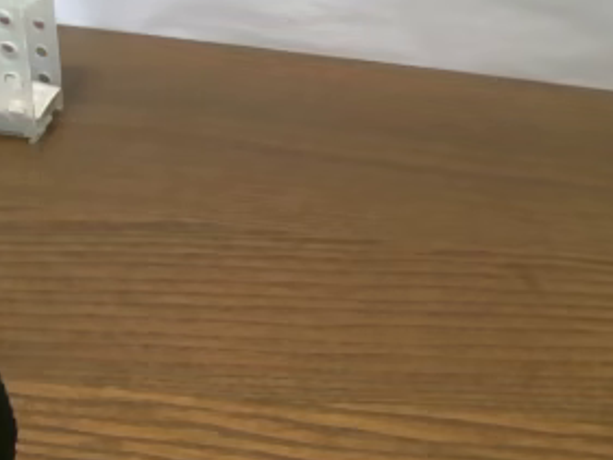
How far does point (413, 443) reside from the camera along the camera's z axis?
30.2 cm

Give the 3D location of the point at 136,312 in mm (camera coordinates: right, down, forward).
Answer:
(-80, 39, 348)

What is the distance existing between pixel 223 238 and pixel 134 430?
13.1 centimetres

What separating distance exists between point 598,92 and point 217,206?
0.385 meters

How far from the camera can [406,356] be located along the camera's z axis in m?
0.341

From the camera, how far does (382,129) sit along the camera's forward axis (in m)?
0.522

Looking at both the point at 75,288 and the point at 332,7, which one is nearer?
the point at 75,288

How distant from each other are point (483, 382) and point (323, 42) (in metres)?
0.372

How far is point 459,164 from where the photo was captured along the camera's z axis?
493mm

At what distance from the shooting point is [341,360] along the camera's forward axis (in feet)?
1.102

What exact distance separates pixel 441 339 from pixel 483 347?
21 mm

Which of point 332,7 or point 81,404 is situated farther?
point 332,7

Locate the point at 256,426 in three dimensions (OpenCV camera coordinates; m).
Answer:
(-0.020, 0.081, 0.303)

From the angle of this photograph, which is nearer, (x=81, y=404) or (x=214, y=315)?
(x=81, y=404)

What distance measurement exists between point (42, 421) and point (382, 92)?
14.65 inches

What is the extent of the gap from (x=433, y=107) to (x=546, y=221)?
154mm

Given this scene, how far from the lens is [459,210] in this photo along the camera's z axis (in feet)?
1.467

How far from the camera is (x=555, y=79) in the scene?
0.622 meters

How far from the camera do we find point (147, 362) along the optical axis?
1.064 ft

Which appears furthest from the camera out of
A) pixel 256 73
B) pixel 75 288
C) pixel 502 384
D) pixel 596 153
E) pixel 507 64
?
pixel 507 64

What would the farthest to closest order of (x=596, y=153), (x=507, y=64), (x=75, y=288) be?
(x=507, y=64) → (x=596, y=153) → (x=75, y=288)

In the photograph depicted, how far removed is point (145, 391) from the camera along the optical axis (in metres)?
0.311

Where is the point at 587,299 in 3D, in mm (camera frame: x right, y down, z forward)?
(156, 39, 388)
